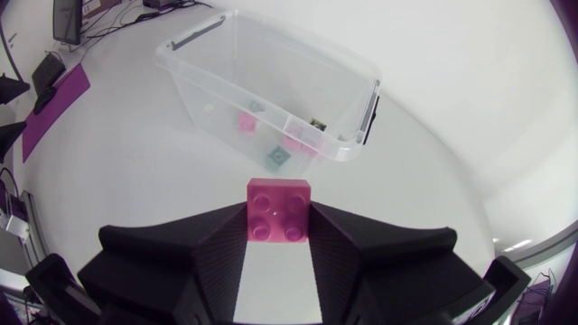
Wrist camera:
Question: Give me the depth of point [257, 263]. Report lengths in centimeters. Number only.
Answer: 26.9

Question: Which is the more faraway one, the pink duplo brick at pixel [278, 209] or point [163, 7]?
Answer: point [163, 7]

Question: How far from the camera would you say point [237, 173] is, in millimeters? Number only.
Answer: 336

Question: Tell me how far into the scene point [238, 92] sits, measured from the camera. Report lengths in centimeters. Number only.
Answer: 19.3

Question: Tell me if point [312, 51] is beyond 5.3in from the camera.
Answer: yes

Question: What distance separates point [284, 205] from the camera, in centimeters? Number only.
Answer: 9.6

